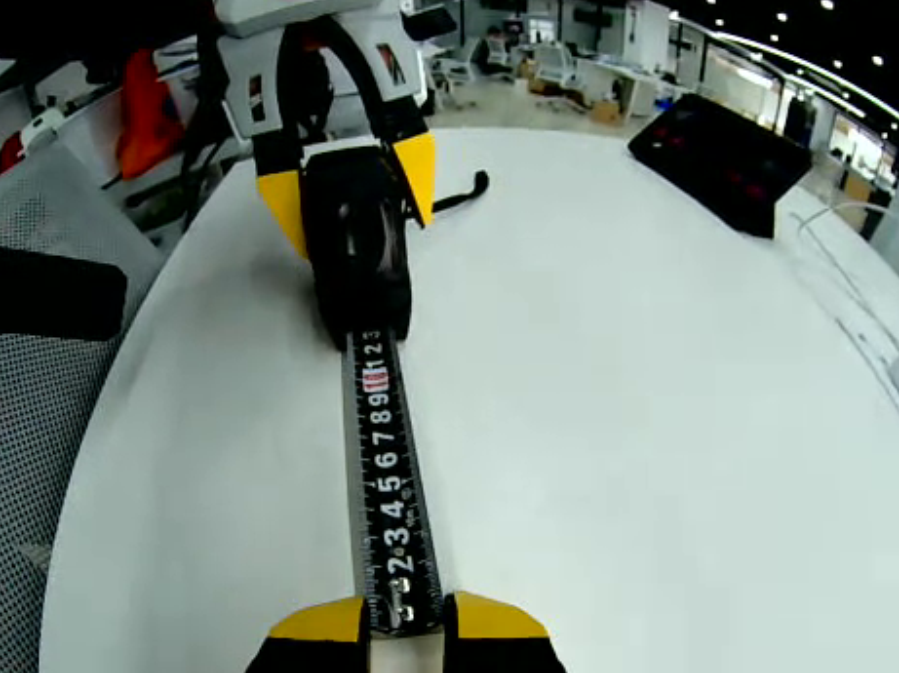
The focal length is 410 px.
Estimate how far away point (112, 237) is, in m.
0.270
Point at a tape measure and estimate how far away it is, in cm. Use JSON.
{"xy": [400, 584], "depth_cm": 11.7}
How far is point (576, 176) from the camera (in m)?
0.327
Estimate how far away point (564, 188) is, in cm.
30.7
